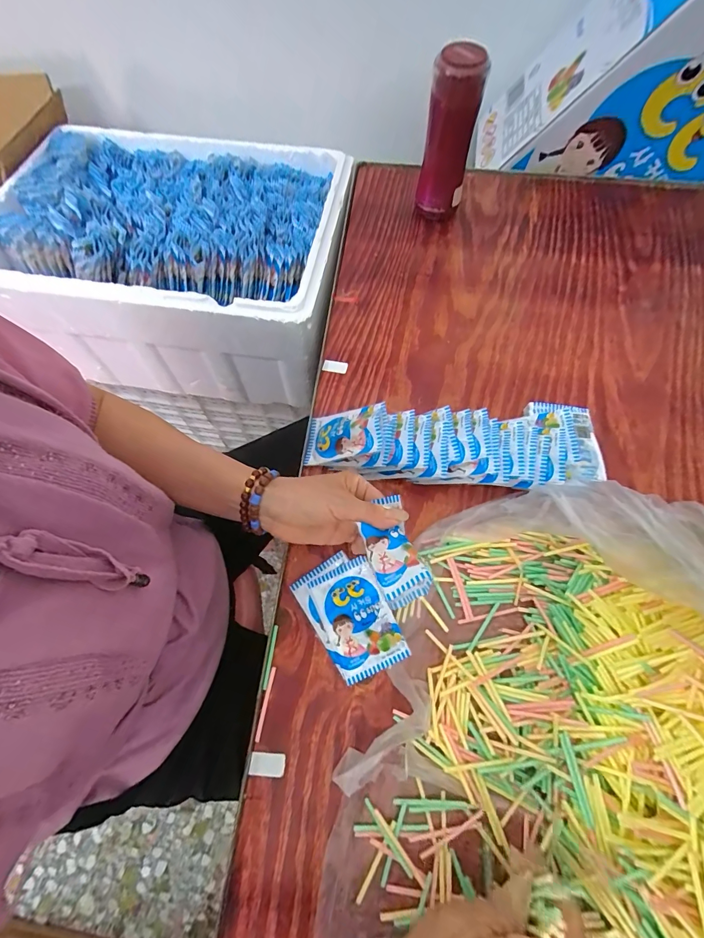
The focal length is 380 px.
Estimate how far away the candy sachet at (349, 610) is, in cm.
38.7
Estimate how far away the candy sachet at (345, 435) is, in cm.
44.8
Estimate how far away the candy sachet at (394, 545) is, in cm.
32.0
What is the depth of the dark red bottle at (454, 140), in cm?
54.7
